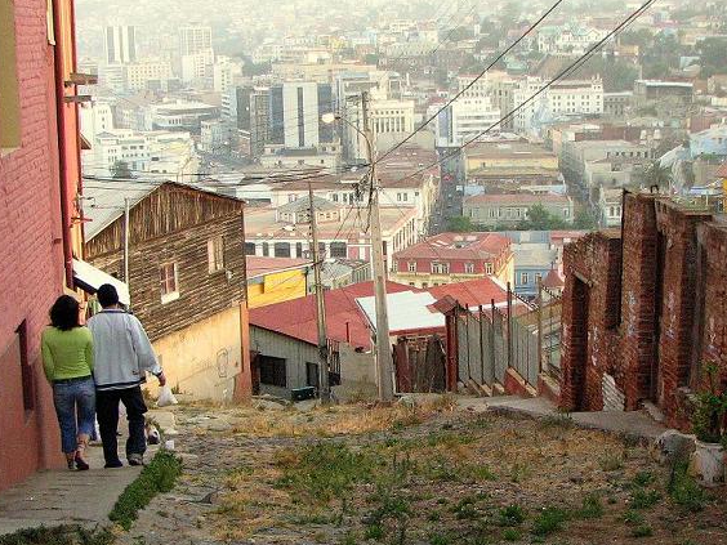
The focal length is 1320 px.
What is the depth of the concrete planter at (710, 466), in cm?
955.5
